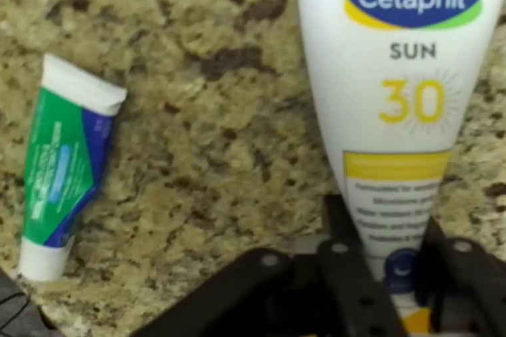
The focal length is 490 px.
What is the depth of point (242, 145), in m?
0.22
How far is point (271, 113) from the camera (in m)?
0.21
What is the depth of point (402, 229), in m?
0.14
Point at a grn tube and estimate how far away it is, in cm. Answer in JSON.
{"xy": [79, 101], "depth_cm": 20.6}
